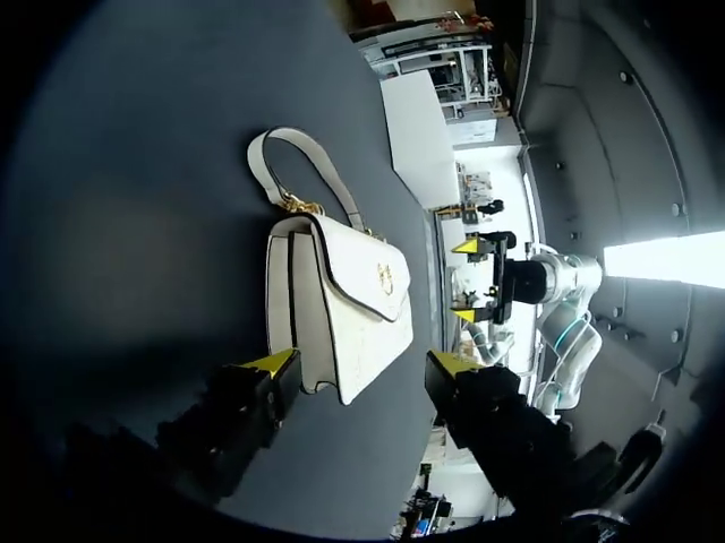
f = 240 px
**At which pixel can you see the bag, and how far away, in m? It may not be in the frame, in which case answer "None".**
341,307, 0.16 m

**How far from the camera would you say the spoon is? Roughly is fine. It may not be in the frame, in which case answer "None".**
None

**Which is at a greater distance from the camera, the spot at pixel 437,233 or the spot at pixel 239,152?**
the spot at pixel 437,233

